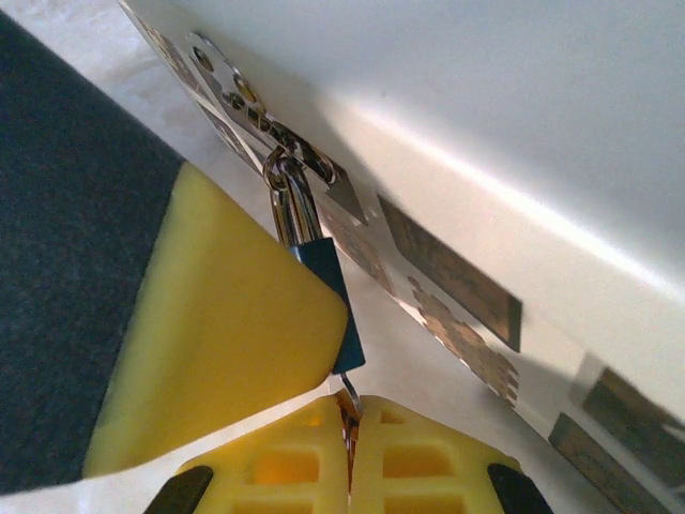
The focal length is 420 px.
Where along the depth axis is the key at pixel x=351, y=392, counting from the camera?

about 8.8 centimeters

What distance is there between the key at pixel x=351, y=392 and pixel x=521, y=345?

about 3.8 centimeters

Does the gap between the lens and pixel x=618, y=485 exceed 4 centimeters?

yep

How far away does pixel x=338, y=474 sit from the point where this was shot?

about 6.2 centimeters

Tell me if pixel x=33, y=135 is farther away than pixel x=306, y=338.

nope

